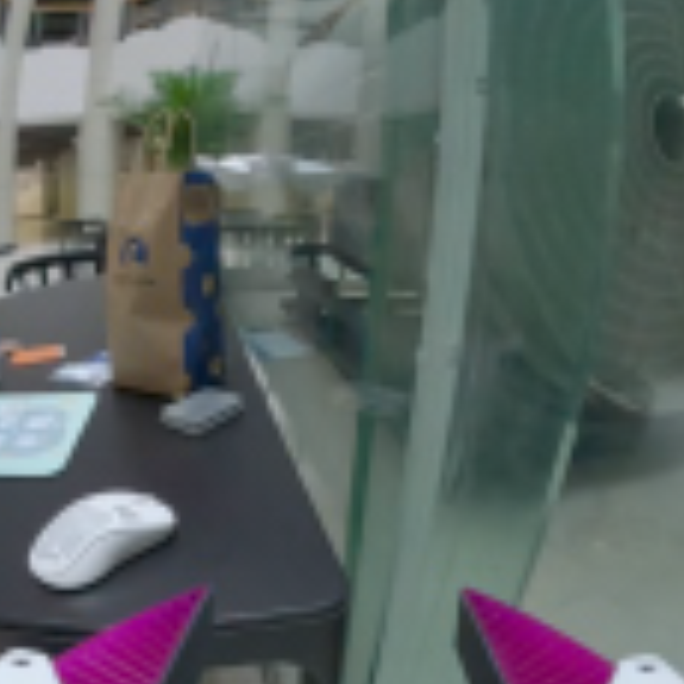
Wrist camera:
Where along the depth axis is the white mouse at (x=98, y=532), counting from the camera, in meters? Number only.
0.333
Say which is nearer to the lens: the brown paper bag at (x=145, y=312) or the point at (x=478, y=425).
point at (x=478, y=425)
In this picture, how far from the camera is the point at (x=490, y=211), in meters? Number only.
0.286
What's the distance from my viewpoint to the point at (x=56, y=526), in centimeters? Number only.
33.7
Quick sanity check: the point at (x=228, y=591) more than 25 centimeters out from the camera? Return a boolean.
True
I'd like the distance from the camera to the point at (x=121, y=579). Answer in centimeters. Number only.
32.6
